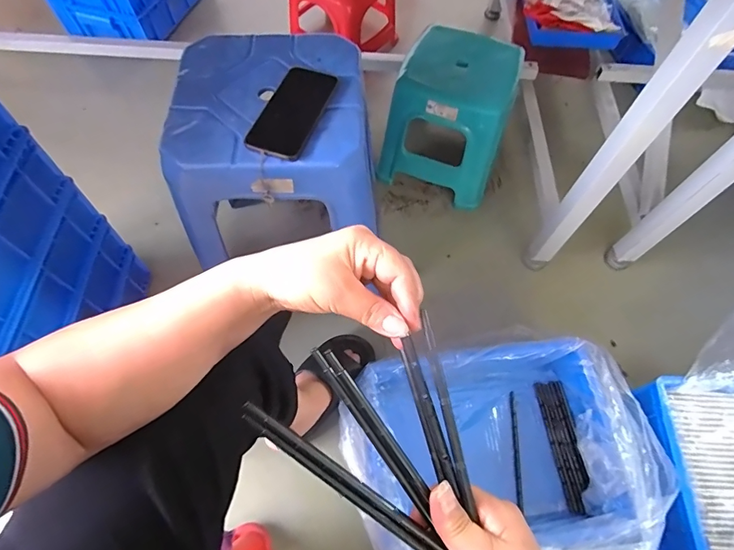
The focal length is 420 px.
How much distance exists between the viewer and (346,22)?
44.61 inches

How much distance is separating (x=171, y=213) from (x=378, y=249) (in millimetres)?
878

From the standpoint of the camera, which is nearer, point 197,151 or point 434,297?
point 197,151

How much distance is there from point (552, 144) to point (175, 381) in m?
1.290

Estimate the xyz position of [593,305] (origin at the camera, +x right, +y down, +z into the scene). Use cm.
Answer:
(51.4, 6.9, 94.8)

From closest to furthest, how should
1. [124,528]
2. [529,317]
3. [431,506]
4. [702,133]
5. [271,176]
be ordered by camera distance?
[431,506] → [124,528] → [271,176] → [529,317] → [702,133]

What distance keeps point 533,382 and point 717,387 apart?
0.317 metres

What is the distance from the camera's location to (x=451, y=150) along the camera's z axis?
45.13 inches

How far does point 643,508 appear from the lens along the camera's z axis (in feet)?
1.946

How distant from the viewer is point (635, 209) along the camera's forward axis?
0.902 m

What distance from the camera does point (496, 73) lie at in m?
0.871

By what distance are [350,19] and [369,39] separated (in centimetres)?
11.6

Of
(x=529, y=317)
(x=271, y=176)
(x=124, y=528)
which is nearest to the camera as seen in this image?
(x=124, y=528)

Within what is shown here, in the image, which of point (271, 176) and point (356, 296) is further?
point (271, 176)

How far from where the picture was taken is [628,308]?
0.951 meters

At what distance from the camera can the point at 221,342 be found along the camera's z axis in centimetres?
32.6

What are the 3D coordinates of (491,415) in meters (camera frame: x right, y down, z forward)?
(0.244, 0.275, 0.819)

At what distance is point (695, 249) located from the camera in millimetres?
1009

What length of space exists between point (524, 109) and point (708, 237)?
0.548 m

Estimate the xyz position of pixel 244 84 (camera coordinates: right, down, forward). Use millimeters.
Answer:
(-182, -283, 619)

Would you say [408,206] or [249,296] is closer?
[249,296]

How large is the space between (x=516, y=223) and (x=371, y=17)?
0.740m

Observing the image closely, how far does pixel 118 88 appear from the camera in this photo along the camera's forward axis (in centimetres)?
114.0
